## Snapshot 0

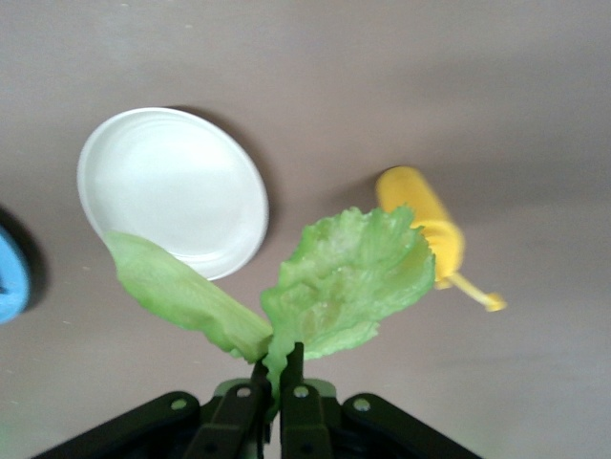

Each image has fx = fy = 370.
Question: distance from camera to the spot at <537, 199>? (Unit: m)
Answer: 0.380 metres

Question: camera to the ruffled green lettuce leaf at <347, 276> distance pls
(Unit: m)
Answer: 0.146 metres

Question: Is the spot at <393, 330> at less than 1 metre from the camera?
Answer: yes

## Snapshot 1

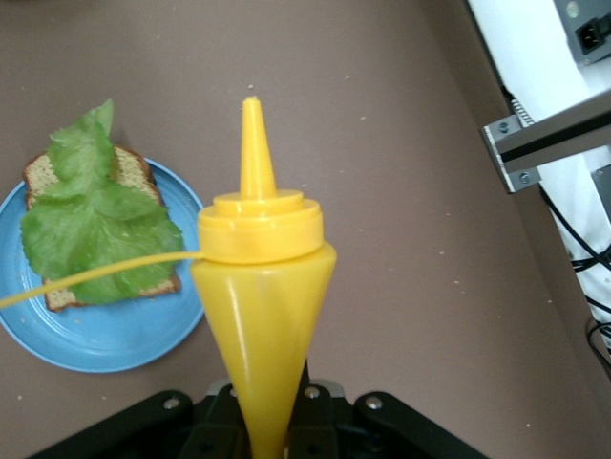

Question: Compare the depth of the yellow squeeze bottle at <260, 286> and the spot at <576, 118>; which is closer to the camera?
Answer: the yellow squeeze bottle at <260, 286>

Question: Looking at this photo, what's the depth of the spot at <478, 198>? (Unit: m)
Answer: 0.408 metres

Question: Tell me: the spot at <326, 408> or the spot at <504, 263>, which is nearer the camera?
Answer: the spot at <326, 408>

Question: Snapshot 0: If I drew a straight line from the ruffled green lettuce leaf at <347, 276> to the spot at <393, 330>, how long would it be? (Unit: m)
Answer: 0.363 metres

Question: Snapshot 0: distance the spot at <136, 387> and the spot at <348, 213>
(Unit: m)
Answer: 0.562 metres

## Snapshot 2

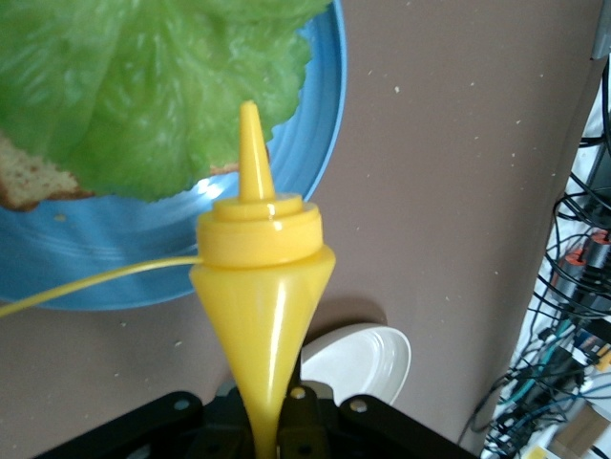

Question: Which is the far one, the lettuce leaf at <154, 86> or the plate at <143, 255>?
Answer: the plate

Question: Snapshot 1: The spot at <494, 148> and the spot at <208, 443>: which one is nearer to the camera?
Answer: the spot at <208, 443>

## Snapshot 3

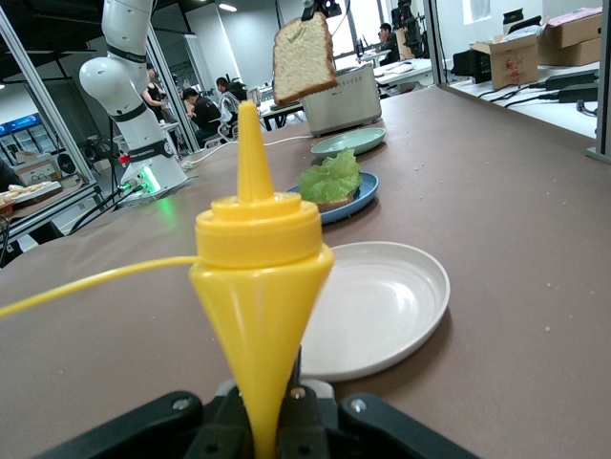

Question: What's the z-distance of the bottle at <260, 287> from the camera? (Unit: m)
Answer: 0.100 metres

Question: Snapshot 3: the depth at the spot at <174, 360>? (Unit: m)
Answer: 0.380 metres

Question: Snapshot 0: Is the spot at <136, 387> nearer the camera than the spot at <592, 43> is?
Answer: no

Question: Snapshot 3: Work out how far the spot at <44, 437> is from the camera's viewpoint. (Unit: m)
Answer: 0.330 metres

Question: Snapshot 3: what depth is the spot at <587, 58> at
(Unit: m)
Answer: 1.158 metres

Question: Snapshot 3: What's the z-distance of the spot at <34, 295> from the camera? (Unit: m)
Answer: 0.652 metres

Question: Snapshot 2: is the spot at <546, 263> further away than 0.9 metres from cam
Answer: no

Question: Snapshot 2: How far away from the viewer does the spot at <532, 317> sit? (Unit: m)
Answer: 0.661 metres

